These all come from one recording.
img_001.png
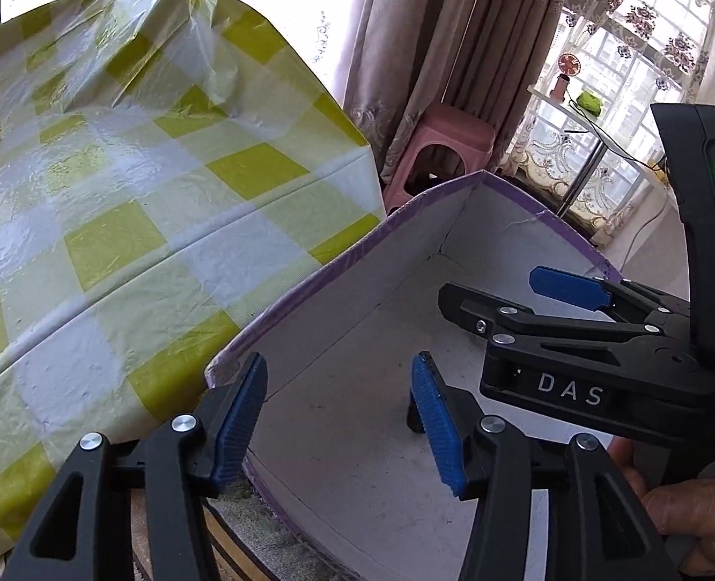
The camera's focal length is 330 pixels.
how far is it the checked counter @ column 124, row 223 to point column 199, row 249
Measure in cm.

I'd say 5.7cm.

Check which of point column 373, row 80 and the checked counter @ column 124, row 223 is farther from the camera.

My answer is point column 373, row 80.

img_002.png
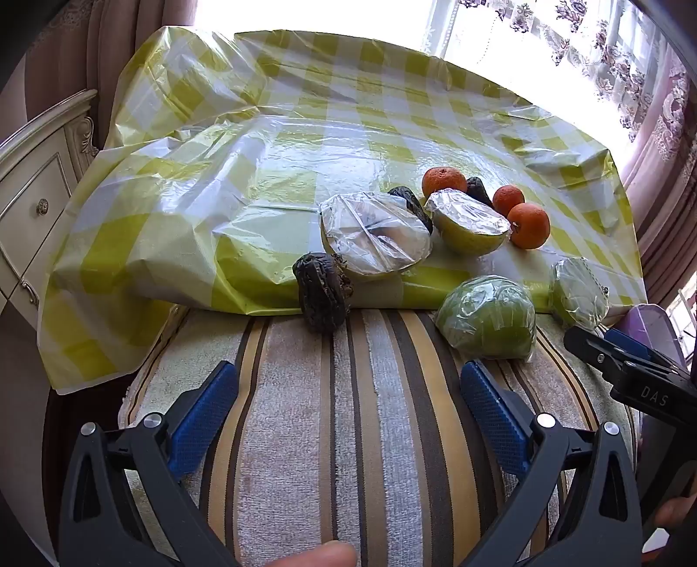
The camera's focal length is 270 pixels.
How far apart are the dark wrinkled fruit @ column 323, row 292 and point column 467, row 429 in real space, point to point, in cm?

That's roughly 8.3cm.

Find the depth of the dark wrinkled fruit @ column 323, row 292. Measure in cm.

About 11.8cm from the camera.

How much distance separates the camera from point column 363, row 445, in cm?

It's about 8.2cm away.

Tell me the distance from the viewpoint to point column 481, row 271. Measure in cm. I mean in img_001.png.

That's 35.5cm.

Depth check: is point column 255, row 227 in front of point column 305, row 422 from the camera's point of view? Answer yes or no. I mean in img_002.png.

No

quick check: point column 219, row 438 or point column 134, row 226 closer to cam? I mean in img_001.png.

The closer one is point column 219, row 438.

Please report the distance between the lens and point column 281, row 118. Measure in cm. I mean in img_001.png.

Maybe 24.6cm.

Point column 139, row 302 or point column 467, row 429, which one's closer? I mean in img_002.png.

Point column 467, row 429, it seems.

